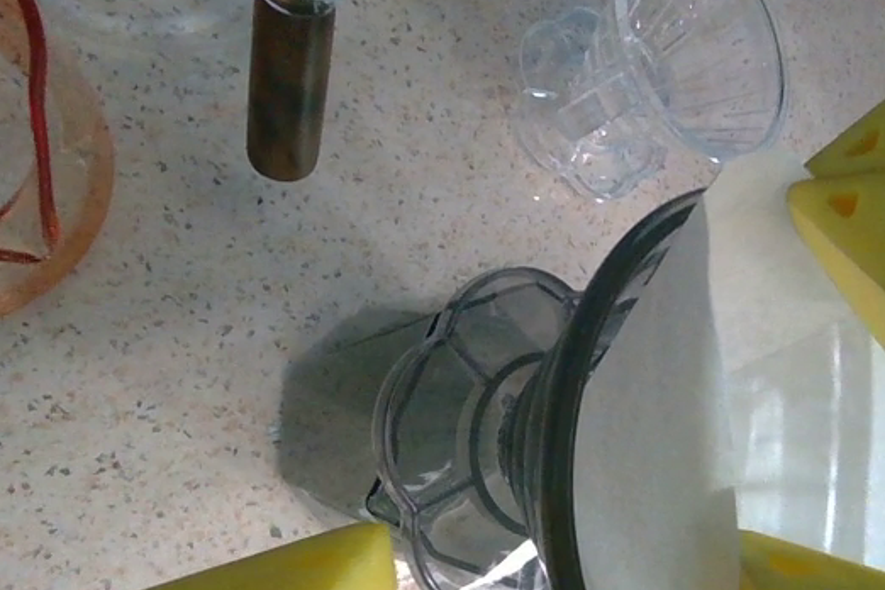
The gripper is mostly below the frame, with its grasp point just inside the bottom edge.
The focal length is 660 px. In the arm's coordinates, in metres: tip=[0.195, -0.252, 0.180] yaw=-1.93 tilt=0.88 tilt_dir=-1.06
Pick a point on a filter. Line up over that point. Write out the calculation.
Filter: pixel (667, 423)
Going straight down, the gripper lands at: (548, 561)
Offset right in the image ≈ 0.010 m
Offset up in the image ≈ 0.020 m
Image right, in the arm's axes = (cos(yaw), sin(yaw)) = (cos(-1.93), sin(-1.93)) = (-0.352, -0.936)
Image up, in the arm's axes = (-sin(yaw), cos(yaw)) = (0.936, -0.352)
Move = offset right × image right + offset up × image up = 0.010 × (-0.352, -0.936) + 0.020 × (0.936, -0.352) = (0.015, -0.016) m
New position = tip + move = (0.195, -0.252) + (0.015, -0.016) = (0.210, -0.268) m
Distance to move = √(0.015² + (-0.016)²) = 0.022 m
Lined up to begin with (within 0.02 m)? 0.022 ≥ 0.02, so no
